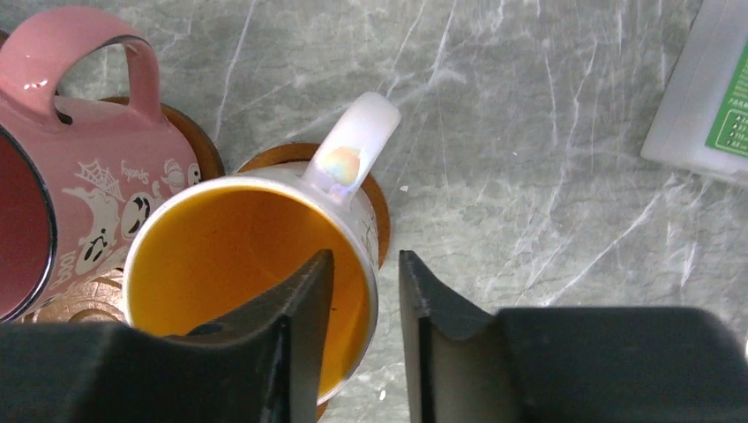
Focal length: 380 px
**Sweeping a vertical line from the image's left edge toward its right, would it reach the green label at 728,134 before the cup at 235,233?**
no

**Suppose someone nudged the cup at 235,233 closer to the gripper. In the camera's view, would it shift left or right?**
right

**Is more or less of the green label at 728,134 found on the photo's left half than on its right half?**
less

